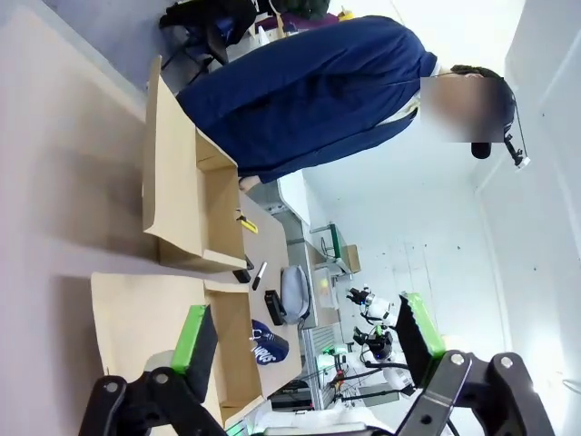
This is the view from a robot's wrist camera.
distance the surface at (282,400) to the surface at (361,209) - 2.438 m.
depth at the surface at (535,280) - 2.572 m.
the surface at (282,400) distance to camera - 2.306 m.
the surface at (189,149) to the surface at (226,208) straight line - 0.217 m.
